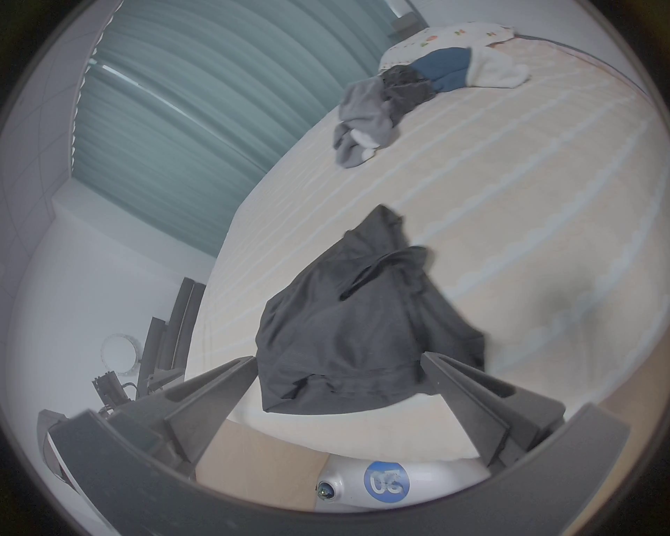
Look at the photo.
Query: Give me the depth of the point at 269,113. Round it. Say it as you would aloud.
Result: one hundred ten centimetres
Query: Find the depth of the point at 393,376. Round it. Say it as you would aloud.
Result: fourteen centimetres
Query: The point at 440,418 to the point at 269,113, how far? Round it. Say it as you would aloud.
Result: one hundred seventy-six centimetres
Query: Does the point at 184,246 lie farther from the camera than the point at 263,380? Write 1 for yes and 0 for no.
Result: 1
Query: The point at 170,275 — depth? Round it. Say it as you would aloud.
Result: one hundred eighty-five centimetres
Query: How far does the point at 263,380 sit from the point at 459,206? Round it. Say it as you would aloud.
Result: thirty-seven centimetres
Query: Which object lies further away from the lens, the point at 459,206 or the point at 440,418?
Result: the point at 459,206
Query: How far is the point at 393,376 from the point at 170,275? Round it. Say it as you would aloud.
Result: two hundred seventy-seven centimetres
